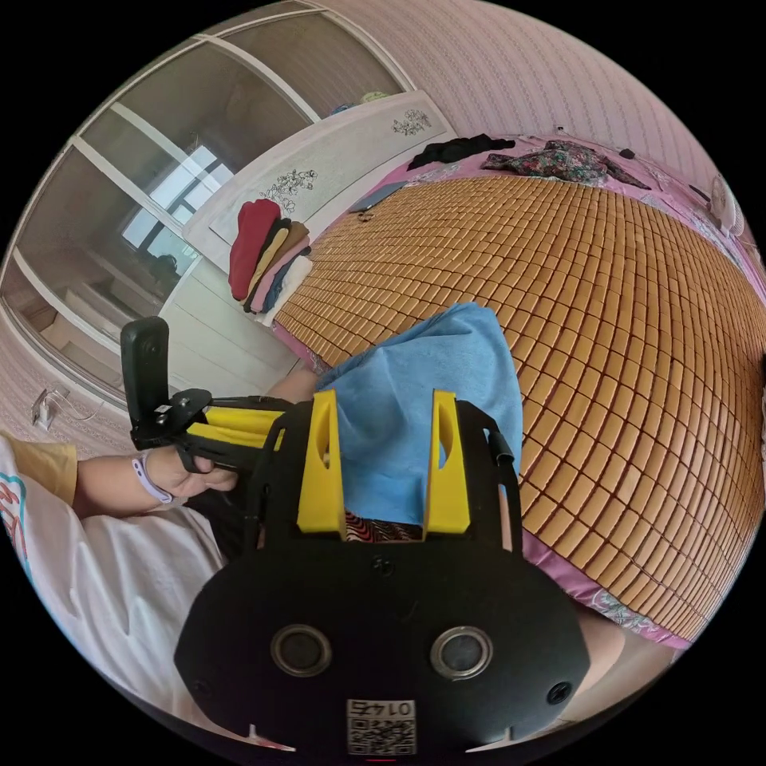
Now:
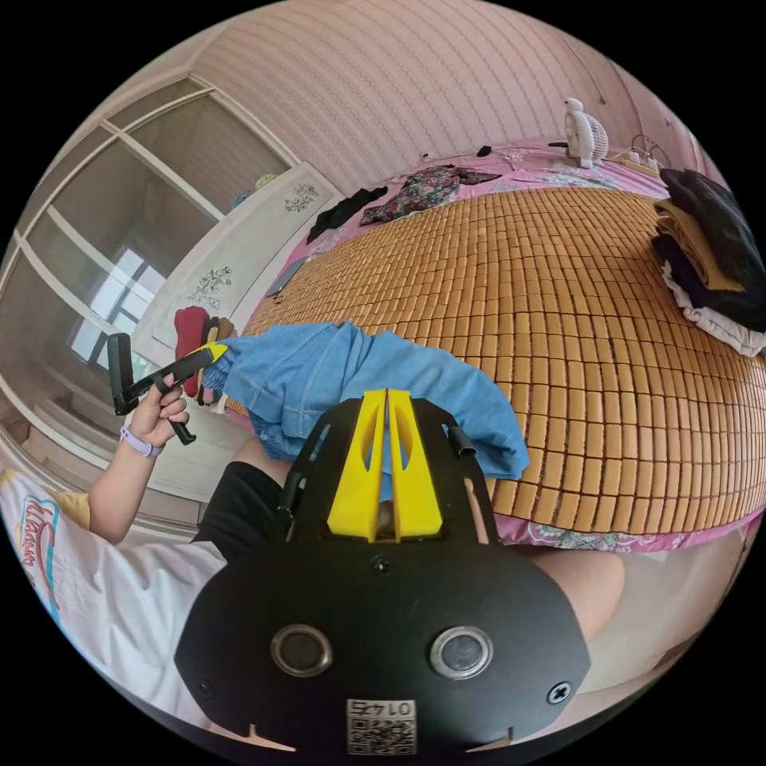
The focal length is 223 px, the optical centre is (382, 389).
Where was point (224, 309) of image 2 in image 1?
[299, 214]
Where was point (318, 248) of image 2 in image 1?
[423, 177]
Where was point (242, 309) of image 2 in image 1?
[319, 217]
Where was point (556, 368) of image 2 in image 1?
[689, 444]
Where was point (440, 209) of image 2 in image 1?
[588, 189]
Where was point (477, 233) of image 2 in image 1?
[635, 238]
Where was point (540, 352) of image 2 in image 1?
[683, 418]
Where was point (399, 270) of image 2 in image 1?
[541, 232]
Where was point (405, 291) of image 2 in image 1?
[550, 261]
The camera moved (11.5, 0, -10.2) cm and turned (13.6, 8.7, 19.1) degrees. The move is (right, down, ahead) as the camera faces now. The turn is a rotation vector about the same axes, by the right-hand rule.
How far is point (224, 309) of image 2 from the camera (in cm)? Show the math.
Match in image 1: (299, 214)
Lens distortion: too large to triangulate
Depth by eye ≈ 103.2 cm
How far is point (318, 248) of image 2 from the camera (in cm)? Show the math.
Match in image 1: (423, 177)
Lens distortion: too large to triangulate
Depth by eye ≈ 109.2 cm
